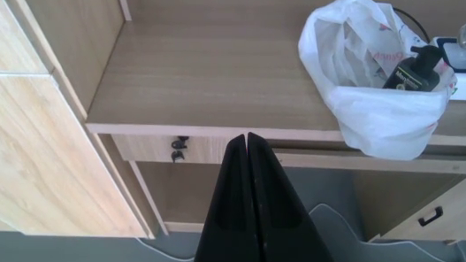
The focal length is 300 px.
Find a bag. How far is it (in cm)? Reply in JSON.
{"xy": [357, 40], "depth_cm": 66.1}
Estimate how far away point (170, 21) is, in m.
0.74
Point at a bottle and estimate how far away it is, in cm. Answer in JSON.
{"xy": [415, 77], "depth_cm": 48.8}
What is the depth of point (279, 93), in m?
0.60
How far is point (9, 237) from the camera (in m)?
1.20
